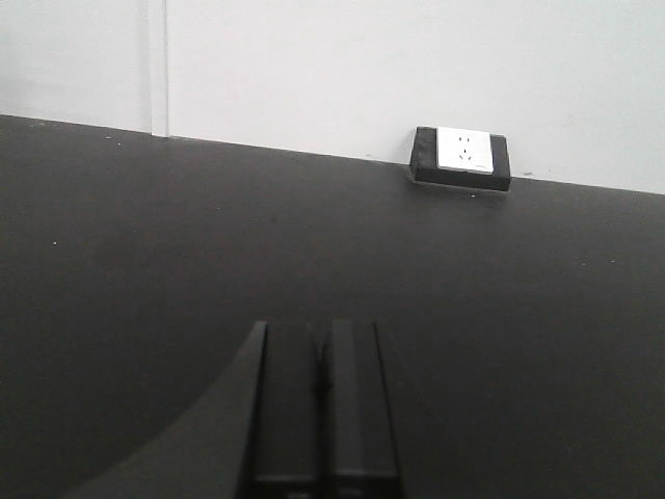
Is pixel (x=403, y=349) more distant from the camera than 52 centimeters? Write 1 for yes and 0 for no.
0
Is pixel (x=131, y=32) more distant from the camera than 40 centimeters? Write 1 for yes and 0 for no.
1
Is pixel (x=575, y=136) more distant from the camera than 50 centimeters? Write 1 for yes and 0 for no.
1
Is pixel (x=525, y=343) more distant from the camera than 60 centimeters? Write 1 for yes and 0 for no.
0
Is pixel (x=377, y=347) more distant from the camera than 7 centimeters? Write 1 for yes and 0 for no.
1
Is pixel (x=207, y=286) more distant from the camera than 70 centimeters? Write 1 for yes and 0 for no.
0
